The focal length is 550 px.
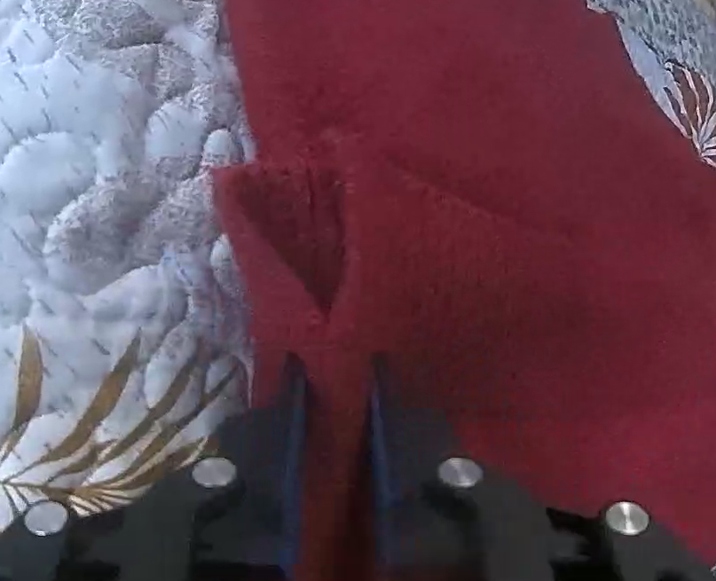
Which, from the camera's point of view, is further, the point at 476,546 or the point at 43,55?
the point at 43,55

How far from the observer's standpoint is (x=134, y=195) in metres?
0.121

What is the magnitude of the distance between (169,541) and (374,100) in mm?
141

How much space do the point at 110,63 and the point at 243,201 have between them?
0.053 m

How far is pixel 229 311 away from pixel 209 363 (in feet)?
0.045

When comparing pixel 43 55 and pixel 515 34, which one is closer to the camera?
pixel 43 55

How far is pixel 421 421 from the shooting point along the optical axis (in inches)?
3.85

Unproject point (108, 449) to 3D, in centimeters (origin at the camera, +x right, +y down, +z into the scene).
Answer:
(-5.2, 3.5, 10.5)

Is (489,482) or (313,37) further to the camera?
(313,37)

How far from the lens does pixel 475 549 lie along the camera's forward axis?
0.226ft

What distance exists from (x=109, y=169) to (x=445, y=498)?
4.01 inches

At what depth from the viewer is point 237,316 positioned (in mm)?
131

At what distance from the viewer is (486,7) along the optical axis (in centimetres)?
22.5

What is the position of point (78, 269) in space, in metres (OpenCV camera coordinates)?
(-0.060, -0.004, 0.107)

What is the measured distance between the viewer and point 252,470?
3.30 inches

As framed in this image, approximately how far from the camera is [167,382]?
0.116 meters

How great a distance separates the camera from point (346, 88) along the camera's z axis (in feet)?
0.526
